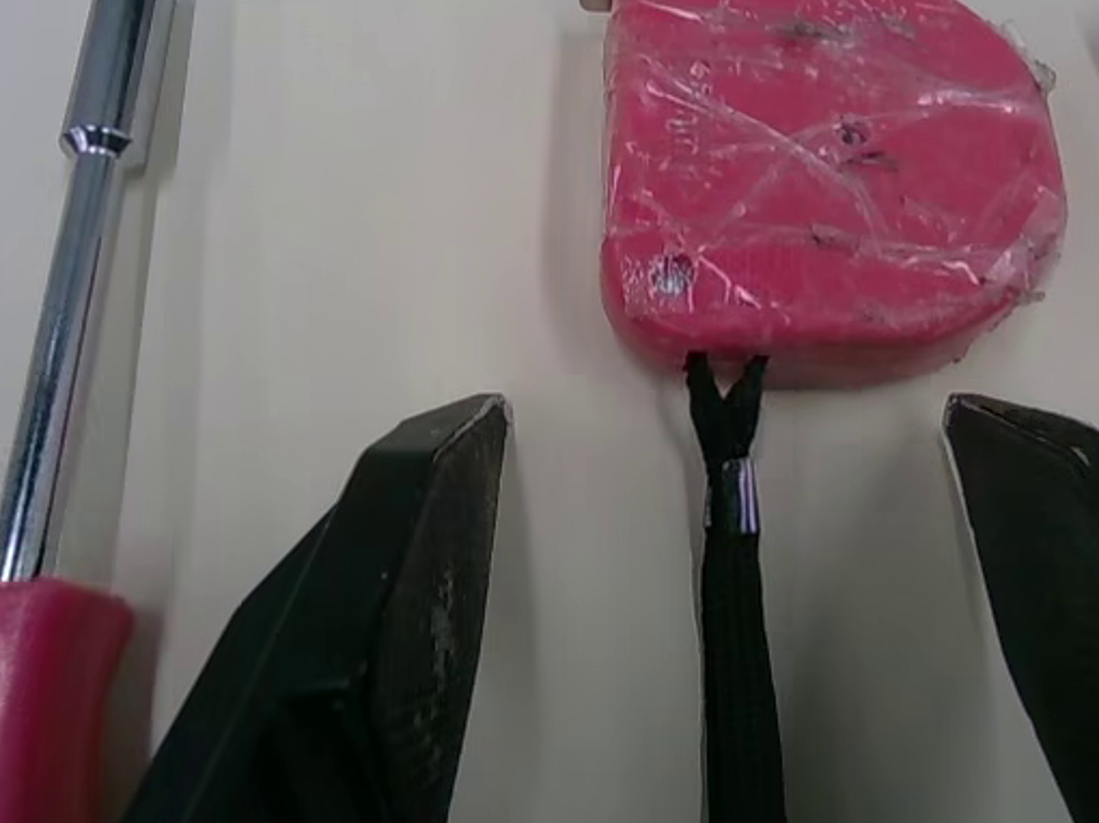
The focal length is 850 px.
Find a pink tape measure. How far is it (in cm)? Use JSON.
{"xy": [830, 147], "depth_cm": 10.5}
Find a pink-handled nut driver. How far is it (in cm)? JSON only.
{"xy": [70, 253], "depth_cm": 10.2}
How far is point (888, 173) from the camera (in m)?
0.104
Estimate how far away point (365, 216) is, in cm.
11.3
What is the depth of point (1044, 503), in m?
0.084
